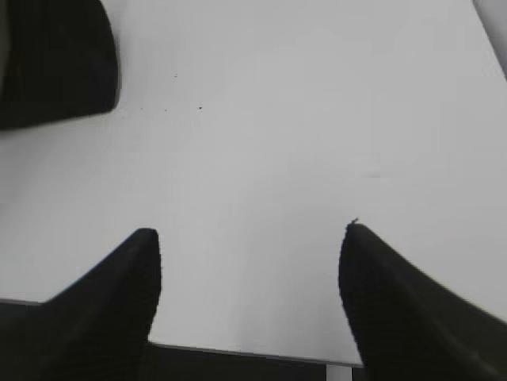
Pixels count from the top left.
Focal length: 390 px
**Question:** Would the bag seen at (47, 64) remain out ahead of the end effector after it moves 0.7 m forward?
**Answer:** no

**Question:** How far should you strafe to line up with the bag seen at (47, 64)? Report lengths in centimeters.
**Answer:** Best guess: 20.6 cm left.

